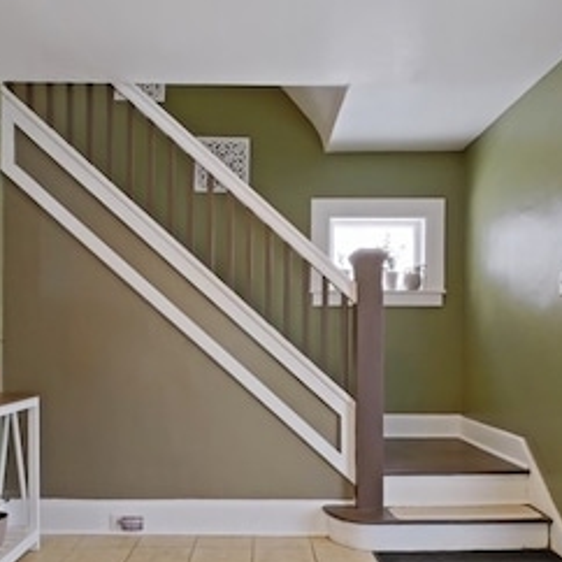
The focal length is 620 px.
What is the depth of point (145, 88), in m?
4.230
